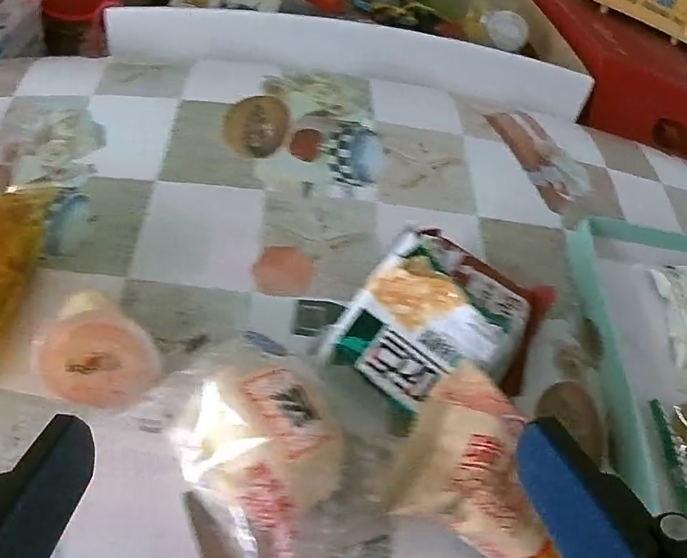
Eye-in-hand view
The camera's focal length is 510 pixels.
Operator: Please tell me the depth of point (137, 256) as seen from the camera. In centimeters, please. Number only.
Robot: 23.2
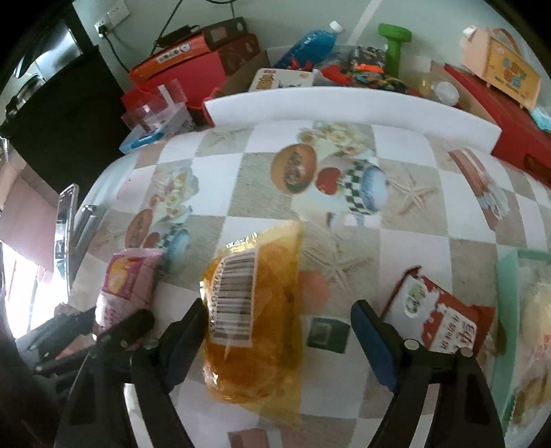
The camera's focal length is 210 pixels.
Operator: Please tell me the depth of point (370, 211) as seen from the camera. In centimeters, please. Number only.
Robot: 14.9
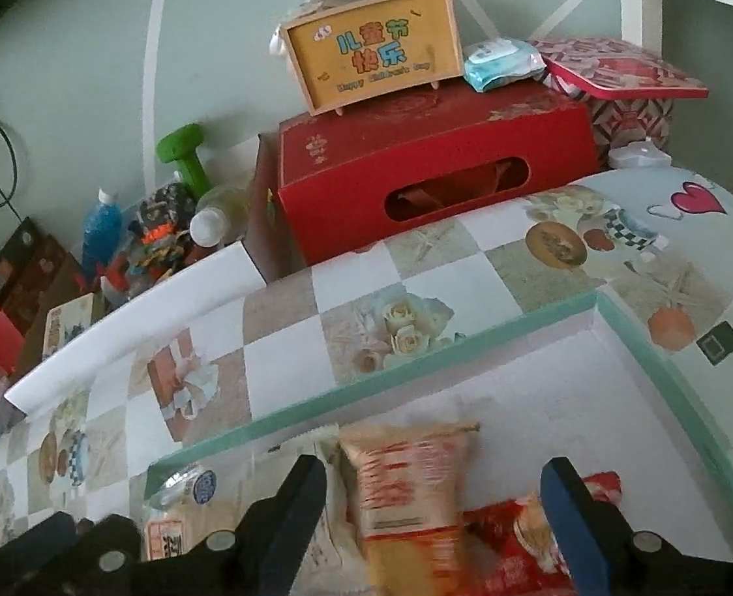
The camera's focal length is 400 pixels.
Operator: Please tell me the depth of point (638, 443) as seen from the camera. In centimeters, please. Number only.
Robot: 15.4
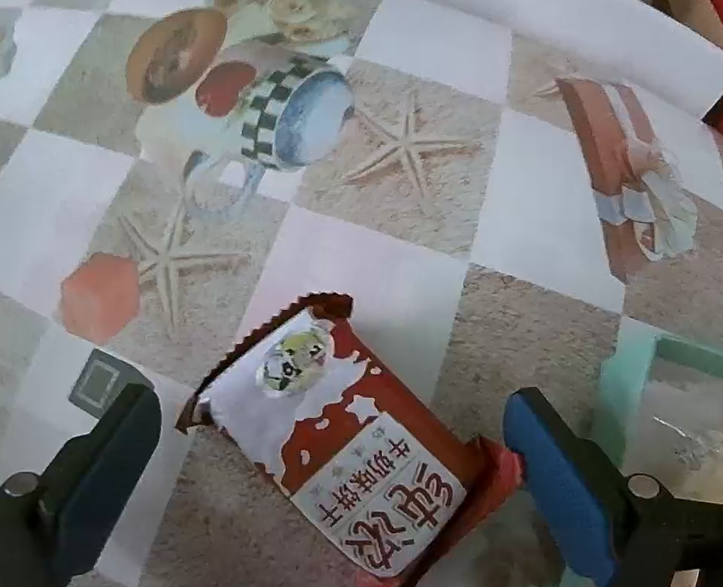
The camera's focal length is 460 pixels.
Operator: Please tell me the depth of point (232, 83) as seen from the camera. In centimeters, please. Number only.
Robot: 15.9
